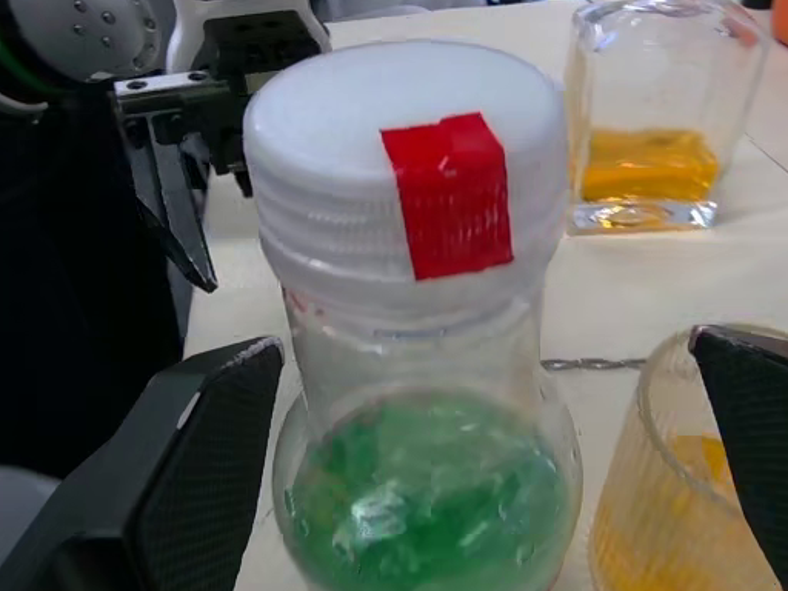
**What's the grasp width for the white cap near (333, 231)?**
Approx. 3.6 centimetres

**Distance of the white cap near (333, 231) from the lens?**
Approx. 6.4 centimetres

